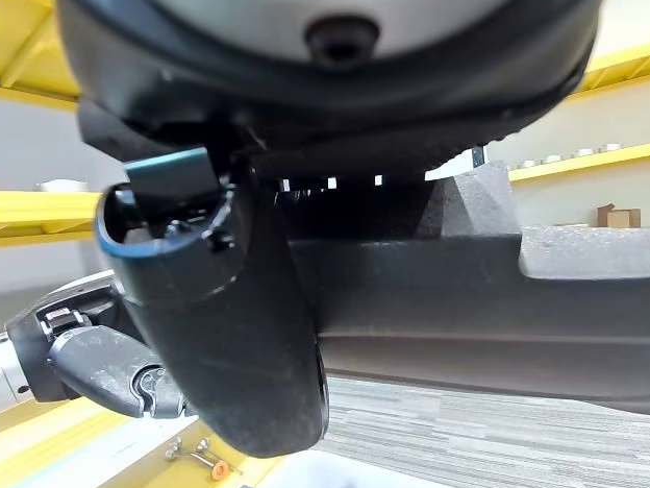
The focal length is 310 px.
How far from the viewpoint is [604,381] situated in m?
0.088

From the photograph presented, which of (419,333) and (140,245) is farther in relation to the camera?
(419,333)

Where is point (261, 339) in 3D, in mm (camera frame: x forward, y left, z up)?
(77, 16, -24)

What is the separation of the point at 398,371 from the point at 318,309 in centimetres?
3.3

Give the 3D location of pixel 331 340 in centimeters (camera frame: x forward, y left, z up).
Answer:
(9.3, -0.2, -2.9)

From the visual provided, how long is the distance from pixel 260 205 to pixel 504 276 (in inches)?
2.55

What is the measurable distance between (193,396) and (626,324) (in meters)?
0.116

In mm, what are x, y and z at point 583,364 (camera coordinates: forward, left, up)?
(86, -72, -34)

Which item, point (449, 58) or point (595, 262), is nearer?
point (449, 58)

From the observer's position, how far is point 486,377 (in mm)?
92

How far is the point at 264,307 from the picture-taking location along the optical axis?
0.246ft

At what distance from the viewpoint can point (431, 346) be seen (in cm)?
8.8

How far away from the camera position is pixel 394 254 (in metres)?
0.083

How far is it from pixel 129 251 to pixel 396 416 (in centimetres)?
140.0

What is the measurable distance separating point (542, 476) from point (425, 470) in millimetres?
316

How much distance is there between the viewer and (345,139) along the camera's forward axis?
67 millimetres

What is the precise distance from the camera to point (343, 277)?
0.086 m

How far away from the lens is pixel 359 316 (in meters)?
0.087

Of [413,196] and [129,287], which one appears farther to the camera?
[413,196]

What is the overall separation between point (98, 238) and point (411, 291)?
0.074 metres

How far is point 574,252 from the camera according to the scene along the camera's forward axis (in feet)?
0.283
